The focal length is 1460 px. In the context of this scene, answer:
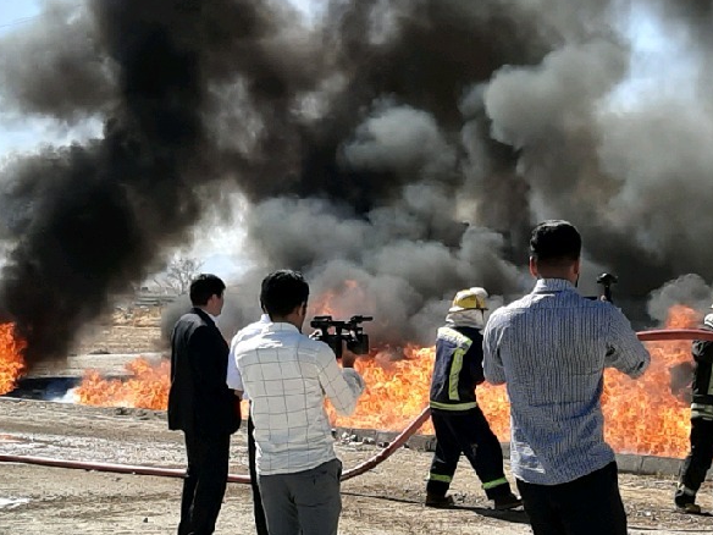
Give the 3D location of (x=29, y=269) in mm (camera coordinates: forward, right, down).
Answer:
(30620, -6618, 74)

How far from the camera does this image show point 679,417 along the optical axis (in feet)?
51.4

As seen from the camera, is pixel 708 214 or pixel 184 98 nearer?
pixel 708 214

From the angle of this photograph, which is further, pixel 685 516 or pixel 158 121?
pixel 158 121

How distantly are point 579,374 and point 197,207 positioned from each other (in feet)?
96.6

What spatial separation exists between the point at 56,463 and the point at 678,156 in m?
15.8

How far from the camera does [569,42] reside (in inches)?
1287

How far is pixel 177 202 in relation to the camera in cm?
3333

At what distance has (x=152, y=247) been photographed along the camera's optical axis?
33.2m

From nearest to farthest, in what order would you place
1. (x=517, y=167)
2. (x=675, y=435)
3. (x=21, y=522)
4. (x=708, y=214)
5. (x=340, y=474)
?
(x=340, y=474) < (x=21, y=522) < (x=675, y=435) < (x=708, y=214) < (x=517, y=167)

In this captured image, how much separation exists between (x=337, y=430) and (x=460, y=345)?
25.6 ft

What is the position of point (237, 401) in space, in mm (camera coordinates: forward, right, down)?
(7736, -620, 706)

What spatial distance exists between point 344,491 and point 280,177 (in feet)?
75.5

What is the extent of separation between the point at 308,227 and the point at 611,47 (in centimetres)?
729

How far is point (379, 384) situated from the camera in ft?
64.7

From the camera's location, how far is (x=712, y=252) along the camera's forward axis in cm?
2542

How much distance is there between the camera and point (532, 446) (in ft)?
15.9

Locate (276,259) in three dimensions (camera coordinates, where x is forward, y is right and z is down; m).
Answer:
(30.70, -1.63, -0.14)

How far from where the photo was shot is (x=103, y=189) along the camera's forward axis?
105 feet

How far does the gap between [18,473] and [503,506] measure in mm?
5244

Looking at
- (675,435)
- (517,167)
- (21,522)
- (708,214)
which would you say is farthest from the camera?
(517,167)

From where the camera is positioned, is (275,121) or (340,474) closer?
(340,474)

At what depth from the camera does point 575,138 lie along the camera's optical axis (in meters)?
30.2
